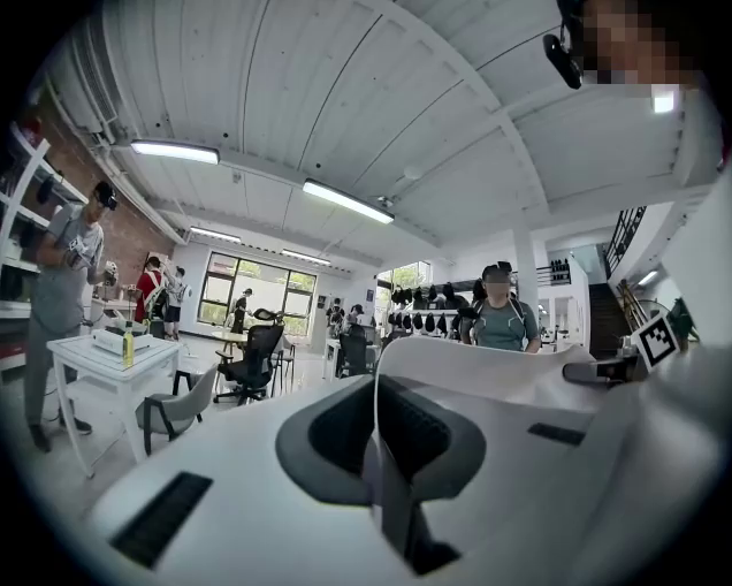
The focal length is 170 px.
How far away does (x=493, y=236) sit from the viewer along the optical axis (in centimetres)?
223.4

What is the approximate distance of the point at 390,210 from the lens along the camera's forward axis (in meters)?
2.439

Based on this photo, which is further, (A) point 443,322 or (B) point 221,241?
(B) point 221,241

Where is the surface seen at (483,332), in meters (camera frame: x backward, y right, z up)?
(-1.021, 0.796, -0.268)

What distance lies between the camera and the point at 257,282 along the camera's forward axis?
433.4 centimetres

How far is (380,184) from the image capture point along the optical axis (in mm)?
1962

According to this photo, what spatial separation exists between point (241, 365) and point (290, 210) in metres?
2.445

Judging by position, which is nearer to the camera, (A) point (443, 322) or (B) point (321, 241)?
(A) point (443, 322)

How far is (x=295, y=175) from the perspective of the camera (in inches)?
70.04

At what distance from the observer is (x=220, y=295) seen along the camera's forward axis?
4135 mm

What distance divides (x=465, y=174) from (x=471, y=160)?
20.7 cm

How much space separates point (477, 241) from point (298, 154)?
281.5 cm

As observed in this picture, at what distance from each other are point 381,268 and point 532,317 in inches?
151.52

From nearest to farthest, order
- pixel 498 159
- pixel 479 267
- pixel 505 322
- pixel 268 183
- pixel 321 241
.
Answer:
1. pixel 505 322
2. pixel 498 159
3. pixel 268 183
4. pixel 321 241
5. pixel 479 267

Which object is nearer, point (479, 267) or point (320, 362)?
point (320, 362)

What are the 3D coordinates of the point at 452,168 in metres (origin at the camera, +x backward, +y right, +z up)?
(-1.507, 0.929, 1.345)

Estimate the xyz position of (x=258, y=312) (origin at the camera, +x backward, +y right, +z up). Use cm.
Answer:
(-160.2, -109.1, -20.0)

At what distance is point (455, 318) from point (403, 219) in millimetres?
1711

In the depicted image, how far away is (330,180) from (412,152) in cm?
105.4

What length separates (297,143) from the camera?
141.7 centimetres

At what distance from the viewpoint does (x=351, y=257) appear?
4.178 meters

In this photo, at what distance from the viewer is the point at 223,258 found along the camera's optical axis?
163.74 inches

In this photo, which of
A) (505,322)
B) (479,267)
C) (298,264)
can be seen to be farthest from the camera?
(479,267)
